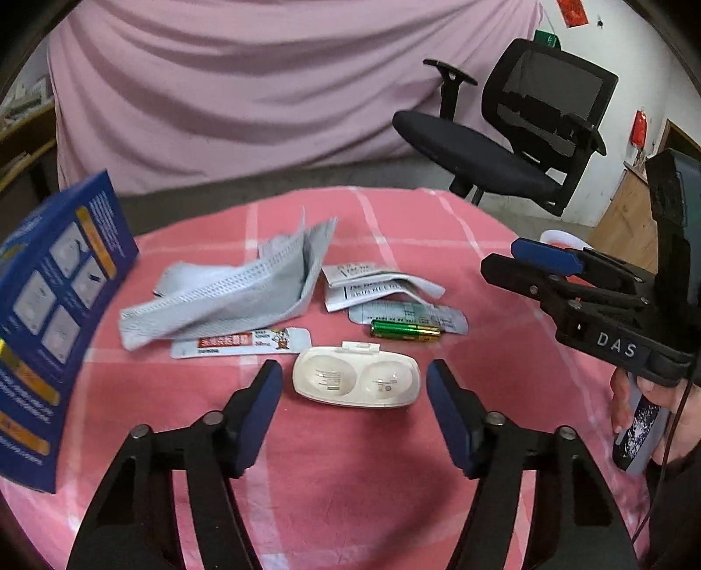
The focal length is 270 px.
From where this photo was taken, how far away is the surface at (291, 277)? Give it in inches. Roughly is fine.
Close to 6 in.
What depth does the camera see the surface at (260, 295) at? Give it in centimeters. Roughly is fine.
About 13 cm.
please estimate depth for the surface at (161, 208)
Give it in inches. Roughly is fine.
33 in or so.
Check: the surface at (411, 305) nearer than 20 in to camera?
yes
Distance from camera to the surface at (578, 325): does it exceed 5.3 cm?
yes
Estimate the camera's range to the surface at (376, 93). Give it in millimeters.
731 mm.
